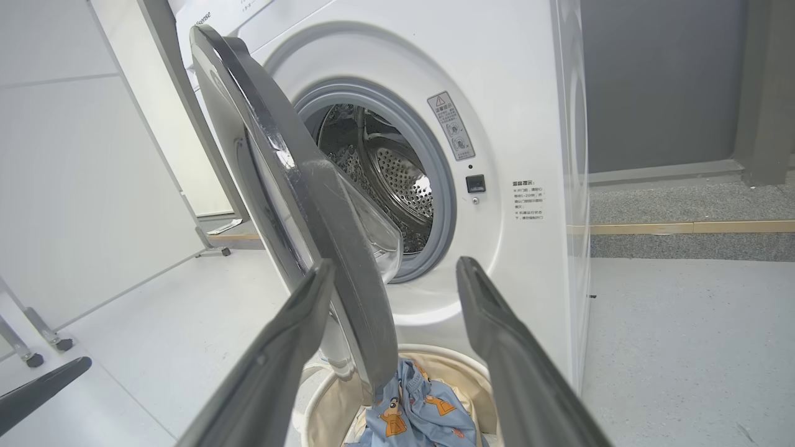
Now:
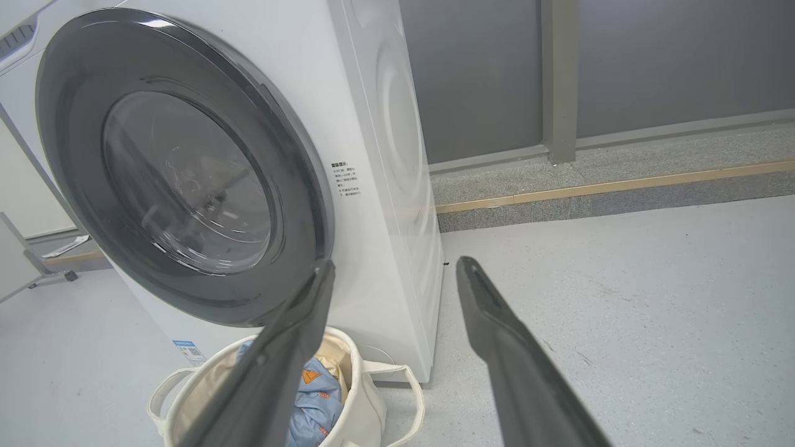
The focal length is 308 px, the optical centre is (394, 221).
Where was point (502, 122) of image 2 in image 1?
[677, 129]
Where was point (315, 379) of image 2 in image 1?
[449, 413]
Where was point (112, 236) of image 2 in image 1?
[274, 231]
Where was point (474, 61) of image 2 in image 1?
[647, 55]
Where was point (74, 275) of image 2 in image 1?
[228, 252]
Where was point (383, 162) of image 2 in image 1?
[570, 182]
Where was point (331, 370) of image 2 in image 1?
[465, 404]
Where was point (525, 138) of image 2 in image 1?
[708, 149]
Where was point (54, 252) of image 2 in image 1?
[216, 230]
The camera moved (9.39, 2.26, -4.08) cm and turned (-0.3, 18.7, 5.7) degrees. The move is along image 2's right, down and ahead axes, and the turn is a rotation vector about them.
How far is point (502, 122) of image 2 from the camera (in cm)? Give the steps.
Same point in image 1: (677, 129)
Lens distortion: too large to triangulate
Estimated depth ≈ 125.1 cm
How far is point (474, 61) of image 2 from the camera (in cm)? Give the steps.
Same point in image 1: (647, 55)
Lens distortion: too large to triangulate
Estimated depth ≈ 115.8 cm
